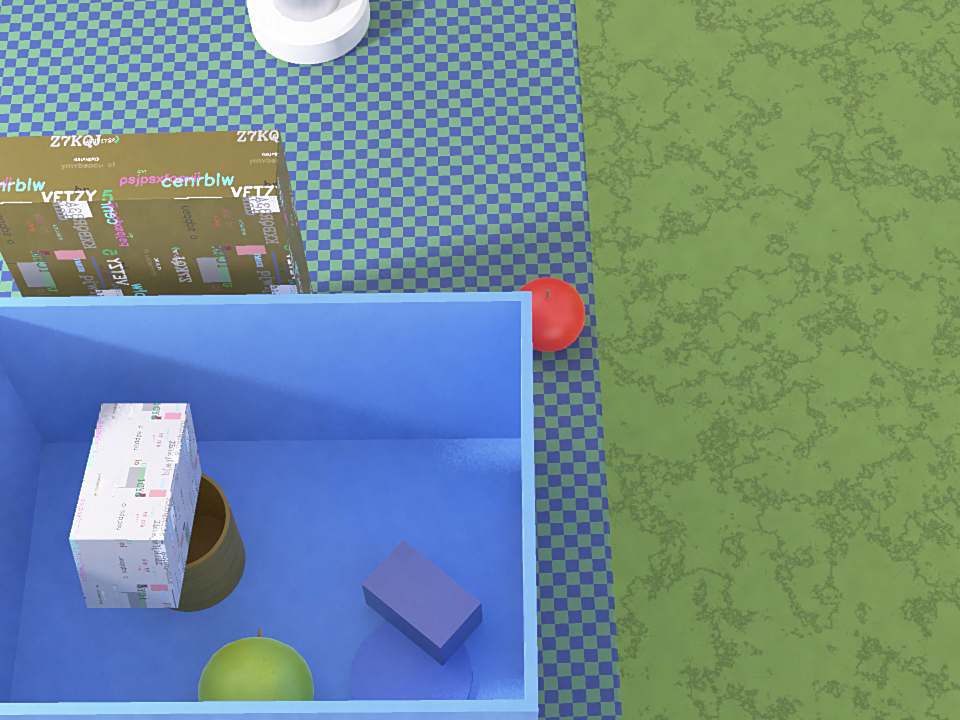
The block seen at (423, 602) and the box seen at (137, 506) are 0.23 metres apart.
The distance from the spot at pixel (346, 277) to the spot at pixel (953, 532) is 0.94 metres.
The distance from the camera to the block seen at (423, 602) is 1.30 metres.
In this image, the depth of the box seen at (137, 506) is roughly 1.19 metres.
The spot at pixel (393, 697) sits 1.31 metres from the camera.
